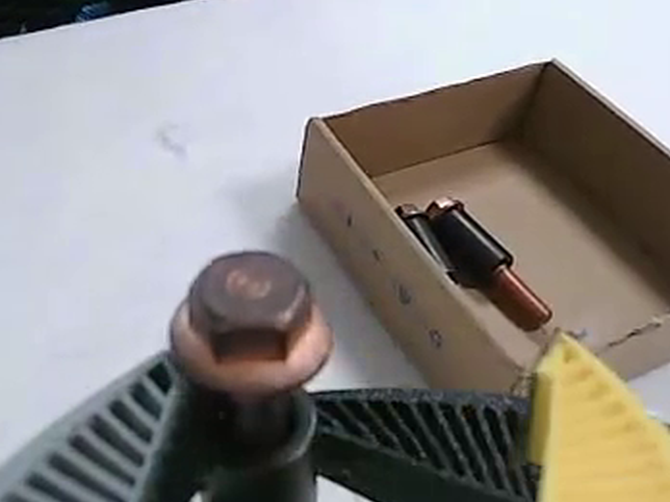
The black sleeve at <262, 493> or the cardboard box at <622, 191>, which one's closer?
black sleeve
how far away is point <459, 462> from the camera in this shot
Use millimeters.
141
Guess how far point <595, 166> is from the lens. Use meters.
0.439
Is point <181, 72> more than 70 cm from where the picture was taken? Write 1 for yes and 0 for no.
0
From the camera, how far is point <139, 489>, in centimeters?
9.6
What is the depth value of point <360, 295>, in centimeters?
38.4
